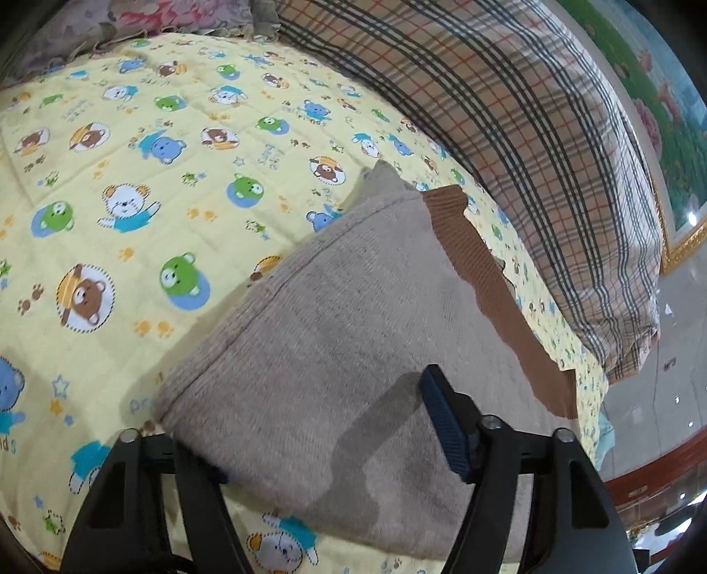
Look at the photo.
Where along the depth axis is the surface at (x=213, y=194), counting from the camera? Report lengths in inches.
I'd estimate 6 in.
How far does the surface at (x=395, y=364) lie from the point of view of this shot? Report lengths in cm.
That's 13 cm.
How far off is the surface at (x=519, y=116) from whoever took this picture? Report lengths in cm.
Approximately 29 cm.
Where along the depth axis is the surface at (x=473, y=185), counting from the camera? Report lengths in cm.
The depth is 37 cm.
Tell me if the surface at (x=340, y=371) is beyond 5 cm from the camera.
yes
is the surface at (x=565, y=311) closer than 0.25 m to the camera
no
